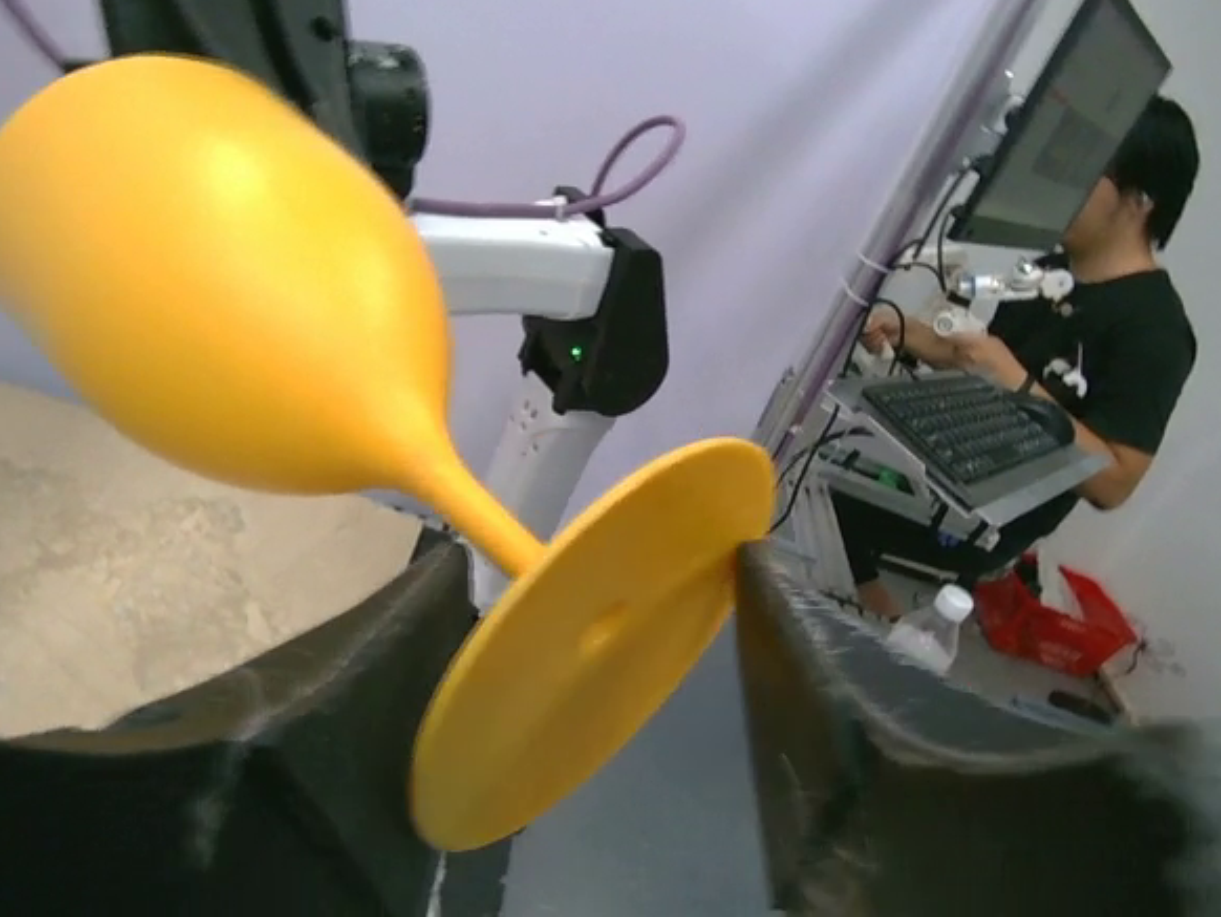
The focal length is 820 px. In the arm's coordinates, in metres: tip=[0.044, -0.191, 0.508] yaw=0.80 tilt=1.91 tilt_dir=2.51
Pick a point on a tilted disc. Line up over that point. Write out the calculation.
Tilted disc: pixel (594, 645)
Spot straight below the gripper: below the picture
Offset right in the picture ≈ -0.001 m
Offset up in the picture ≈ -0.026 m, after correcting for the viewing angle (in raw pixels, the point is above the landing spot)
Picture right, in the arm's axes = (cos(yaw), sin(yaw)) = (cos(0.80), sin(0.80)) = (0.697, 0.717)
Picture up, in the arm's axes = (-sin(yaw), cos(yaw)) = (-0.717, 0.697)
Move = offset right * picture right + offset up * picture up = -0.001 * (0.697, 0.717) + (-0.026) * (-0.717, 0.697) = (0.018, -0.019) m
Target = tip + move = (0.044, -0.191) + (0.018, -0.019) = (0.062, -0.210) m
Length of the move = sqrt(0.018^2 + (-0.019)^2) = 0.026 m
Lined up before the move (within 0.02 m)? 0.026 >= 0.02, so no
